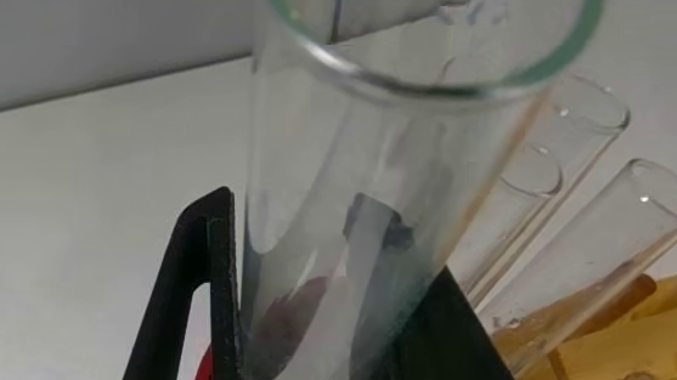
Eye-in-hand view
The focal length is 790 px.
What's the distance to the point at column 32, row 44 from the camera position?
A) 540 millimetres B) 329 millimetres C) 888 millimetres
B
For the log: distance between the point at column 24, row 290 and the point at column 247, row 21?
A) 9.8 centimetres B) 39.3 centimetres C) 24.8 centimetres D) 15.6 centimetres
D
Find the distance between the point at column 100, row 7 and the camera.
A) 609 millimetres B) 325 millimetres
B
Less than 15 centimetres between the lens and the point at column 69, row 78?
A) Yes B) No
B
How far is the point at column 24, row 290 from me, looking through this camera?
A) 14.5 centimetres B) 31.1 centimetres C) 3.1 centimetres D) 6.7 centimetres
B
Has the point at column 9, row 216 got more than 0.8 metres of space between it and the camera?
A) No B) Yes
A
